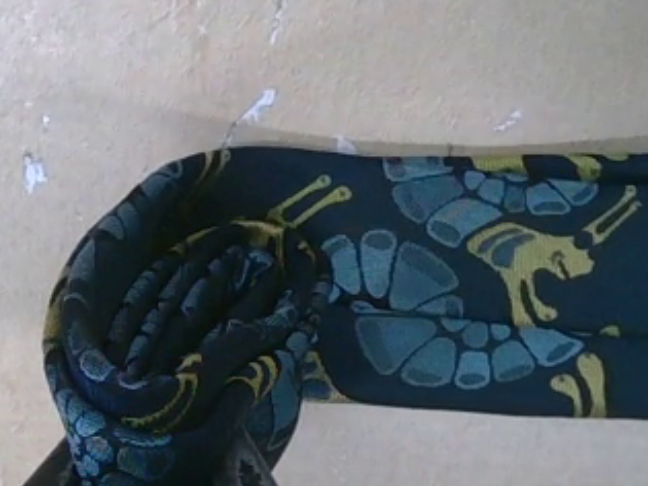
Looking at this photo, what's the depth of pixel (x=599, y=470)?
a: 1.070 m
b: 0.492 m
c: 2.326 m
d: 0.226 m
d
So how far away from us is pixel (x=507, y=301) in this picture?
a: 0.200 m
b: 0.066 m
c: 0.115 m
a
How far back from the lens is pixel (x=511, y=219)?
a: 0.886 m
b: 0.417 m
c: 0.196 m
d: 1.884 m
c
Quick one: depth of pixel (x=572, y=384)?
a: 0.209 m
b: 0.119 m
a
